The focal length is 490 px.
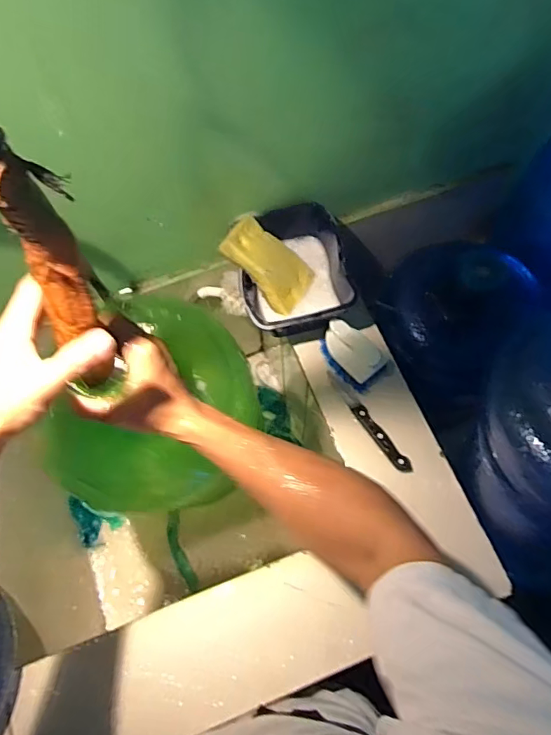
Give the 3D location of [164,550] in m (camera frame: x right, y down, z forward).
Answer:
(-0.230, 0.380, 1.021)

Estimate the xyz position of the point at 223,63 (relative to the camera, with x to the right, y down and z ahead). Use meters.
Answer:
(-0.059, -0.350, 0.567)

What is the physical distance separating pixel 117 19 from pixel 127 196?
217 millimetres

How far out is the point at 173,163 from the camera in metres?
0.663

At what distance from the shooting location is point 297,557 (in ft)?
2.141

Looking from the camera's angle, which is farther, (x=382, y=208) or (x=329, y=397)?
(x=382, y=208)

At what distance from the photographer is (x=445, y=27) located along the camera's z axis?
62.0 cm

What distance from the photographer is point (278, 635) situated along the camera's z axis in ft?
2.034

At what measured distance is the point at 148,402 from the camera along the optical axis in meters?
0.450

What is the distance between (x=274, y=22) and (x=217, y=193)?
9.57 inches

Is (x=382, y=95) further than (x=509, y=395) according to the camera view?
Yes

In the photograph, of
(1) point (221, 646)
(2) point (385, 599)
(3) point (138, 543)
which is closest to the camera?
(2) point (385, 599)

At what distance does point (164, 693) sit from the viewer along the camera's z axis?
1.932 feet

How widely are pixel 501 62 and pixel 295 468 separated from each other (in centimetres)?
67.4

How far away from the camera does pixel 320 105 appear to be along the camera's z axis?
2.186ft

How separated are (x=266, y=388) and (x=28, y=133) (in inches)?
27.35

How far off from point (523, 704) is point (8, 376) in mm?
384

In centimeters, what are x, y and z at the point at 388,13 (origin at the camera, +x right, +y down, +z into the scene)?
(13.3, -41.9, 58.5)

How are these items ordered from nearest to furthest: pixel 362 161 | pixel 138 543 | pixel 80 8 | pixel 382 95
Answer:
pixel 80 8 → pixel 382 95 → pixel 362 161 → pixel 138 543

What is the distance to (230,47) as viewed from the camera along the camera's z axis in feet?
1.824

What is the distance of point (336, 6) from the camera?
1.820 feet

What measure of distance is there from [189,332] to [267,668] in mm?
420

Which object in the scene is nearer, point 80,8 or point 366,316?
point 80,8
